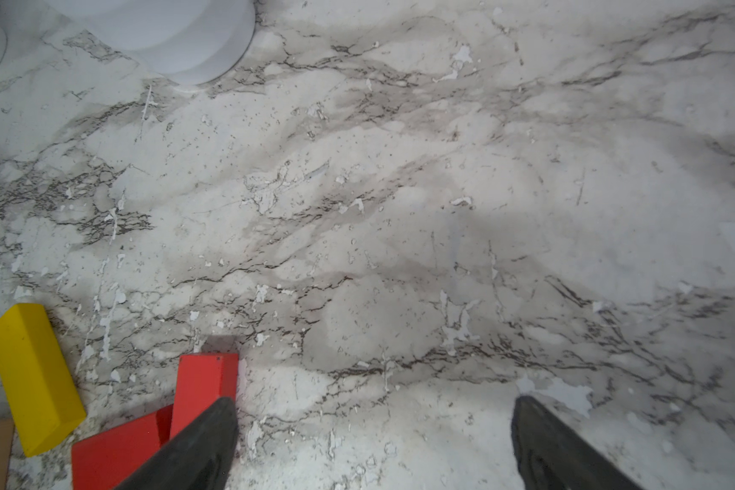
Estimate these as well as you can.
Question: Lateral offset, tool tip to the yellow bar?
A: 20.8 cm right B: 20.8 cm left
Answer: B

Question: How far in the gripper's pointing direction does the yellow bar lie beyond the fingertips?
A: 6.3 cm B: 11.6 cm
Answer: A

